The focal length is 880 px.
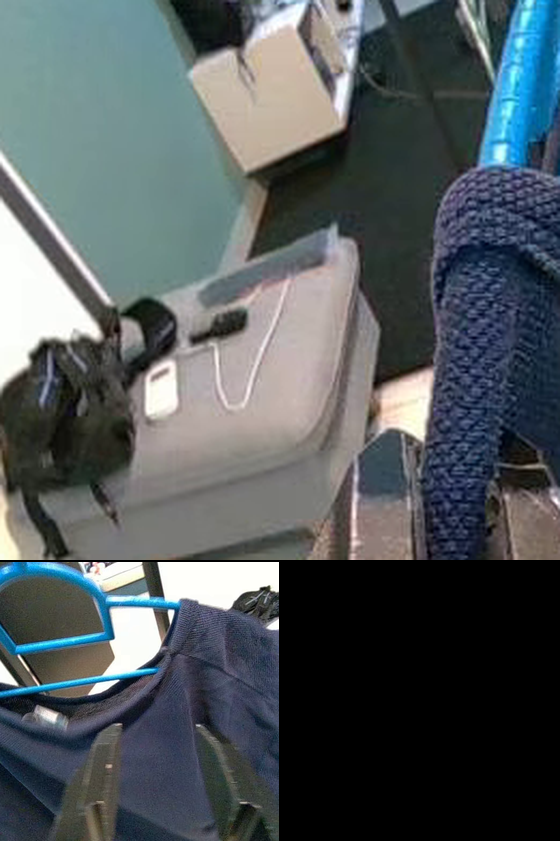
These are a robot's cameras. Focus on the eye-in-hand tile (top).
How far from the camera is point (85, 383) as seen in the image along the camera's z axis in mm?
1159

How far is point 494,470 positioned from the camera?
0.267 ft

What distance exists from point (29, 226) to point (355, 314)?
0.581m

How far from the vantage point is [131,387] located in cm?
125.2

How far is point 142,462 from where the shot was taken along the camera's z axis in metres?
1.122

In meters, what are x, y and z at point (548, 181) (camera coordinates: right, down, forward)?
(0.029, -0.011, 0.092)

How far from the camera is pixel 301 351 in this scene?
45.67 inches

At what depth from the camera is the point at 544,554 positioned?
7.2 cm

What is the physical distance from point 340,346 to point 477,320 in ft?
3.617

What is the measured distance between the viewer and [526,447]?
0.086 meters

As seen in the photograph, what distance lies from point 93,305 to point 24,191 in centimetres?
22.3

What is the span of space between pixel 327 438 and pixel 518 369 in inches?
40.67

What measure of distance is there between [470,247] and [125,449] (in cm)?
108.2

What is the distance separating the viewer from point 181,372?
1.228 metres

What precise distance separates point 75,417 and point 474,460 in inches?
42.87

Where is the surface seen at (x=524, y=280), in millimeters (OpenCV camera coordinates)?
(26, 0, 90)

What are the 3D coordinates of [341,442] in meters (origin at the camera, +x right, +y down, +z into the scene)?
(0.083, 0.217, 1.137)

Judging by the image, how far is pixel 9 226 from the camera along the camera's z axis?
4.805 ft
